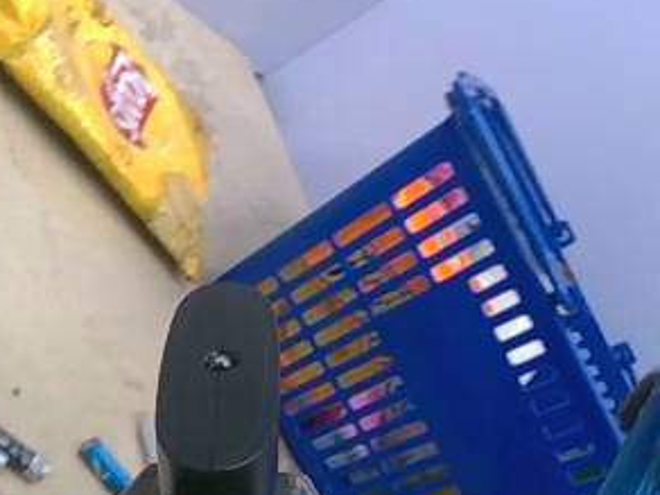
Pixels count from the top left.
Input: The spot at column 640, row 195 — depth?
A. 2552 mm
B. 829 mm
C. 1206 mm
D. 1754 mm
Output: B
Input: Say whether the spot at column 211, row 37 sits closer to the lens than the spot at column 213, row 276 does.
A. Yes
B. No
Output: B
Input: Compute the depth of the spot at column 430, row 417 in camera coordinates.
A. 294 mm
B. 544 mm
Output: B
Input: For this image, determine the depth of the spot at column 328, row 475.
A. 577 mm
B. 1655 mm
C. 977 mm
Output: A
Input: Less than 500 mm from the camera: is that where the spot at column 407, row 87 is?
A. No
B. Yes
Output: A
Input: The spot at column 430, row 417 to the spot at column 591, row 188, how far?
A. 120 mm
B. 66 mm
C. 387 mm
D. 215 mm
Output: C
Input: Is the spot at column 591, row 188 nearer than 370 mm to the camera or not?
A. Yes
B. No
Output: B
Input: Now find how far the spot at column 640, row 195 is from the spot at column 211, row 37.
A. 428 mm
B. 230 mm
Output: A
